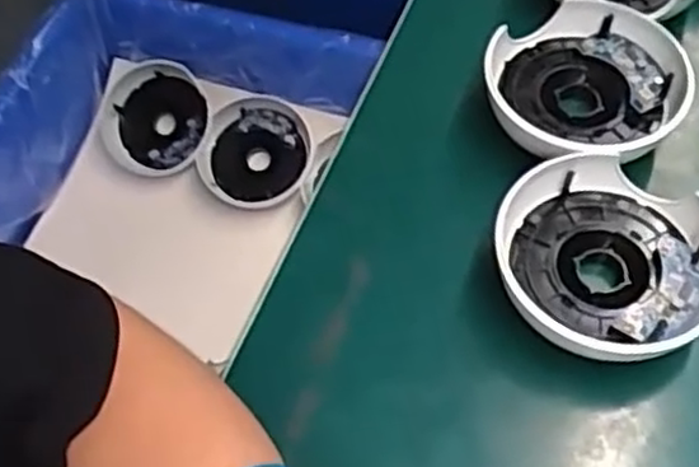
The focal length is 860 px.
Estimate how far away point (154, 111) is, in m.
0.901
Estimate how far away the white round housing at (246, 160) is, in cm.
88.8
